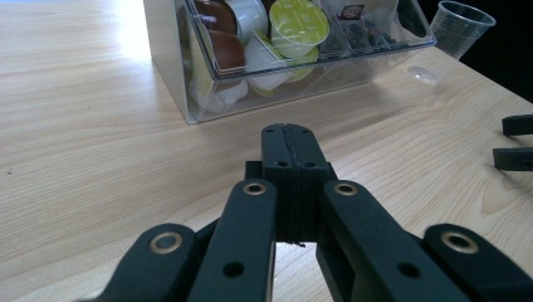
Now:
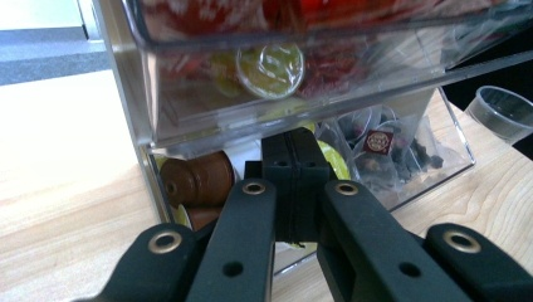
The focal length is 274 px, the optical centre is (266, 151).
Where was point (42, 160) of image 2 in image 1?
[68, 47]
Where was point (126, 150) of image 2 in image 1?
[140, 46]
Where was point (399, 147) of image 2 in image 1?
[372, 35]
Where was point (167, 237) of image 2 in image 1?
on the gripper
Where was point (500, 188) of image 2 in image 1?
[463, 94]
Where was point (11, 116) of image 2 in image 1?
[38, 18]
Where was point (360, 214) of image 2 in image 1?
on the gripper
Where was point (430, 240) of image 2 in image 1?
on the gripper
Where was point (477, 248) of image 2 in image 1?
on the gripper
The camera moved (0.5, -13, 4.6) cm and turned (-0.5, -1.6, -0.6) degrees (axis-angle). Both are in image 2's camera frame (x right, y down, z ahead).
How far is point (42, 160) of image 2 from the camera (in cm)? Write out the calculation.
In image 1: (68, 47)
Lens distortion: small
Corrected for the turn = (68, 47) rotated by (0.5, 1.6, 0.6) degrees = (80, 44)
Disparity in y = 44 - 160 = -116 px
Pixels from centre = 44 - 151 = -107 px
Depth = (focal length × move down - pixels from centre × move ahead) / disparity = (274 × (-13) - (-107) × 4.6) / (-116) = (-3562 - (-492.2)) / (-116) = -3069.8 / (-116) = 26.5 cm
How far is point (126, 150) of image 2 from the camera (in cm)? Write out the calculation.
In image 1: (140, 46)
Lens distortion: small
Corrected for the turn = (140, 46) rotated by (0.5, 1.6, 0.6) degrees = (150, 43)
Disparity in y = 43 - 150 = -107 px
Pixels from centre = 43 - 151 = -108 px
Depth = (focal length × move down - pixels from centre × move ahead) / disparity = (274 × (-13) - (-108) × 4.6) / (-107) = (-3562 - (-496.8)) / (-107) = -3065.2 / (-107) = 28.6 cm
